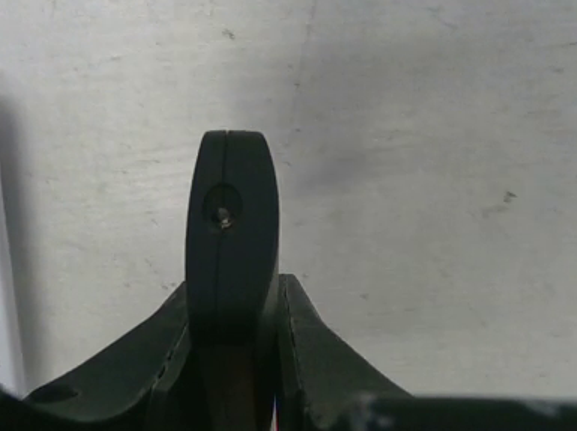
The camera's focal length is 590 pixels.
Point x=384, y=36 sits 18 centimeters from the camera.
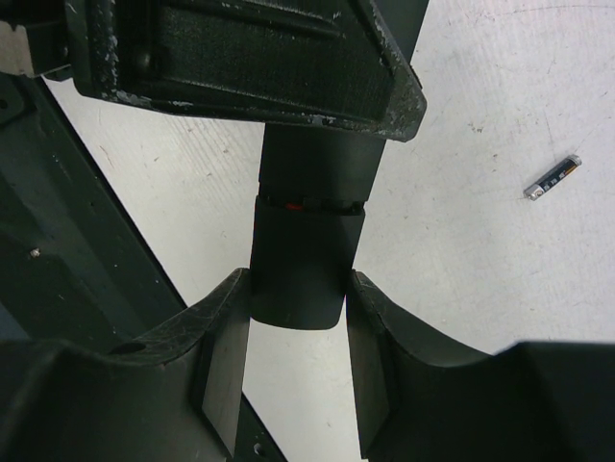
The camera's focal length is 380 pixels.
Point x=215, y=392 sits 8 centimeters from the camera.
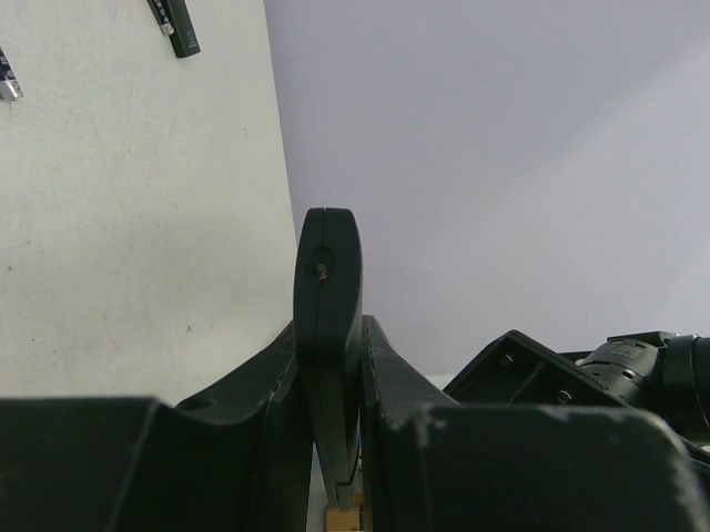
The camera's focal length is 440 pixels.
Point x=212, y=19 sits 53 centimeters from the camera.
